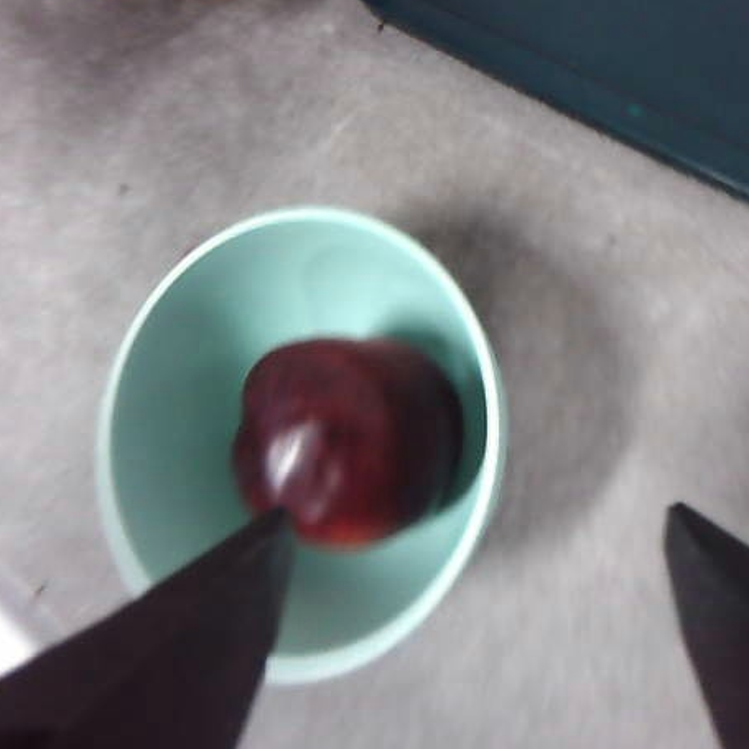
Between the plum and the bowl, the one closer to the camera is the plum.
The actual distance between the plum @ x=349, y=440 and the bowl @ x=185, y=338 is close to 7.4cm.
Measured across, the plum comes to 6.5cm.
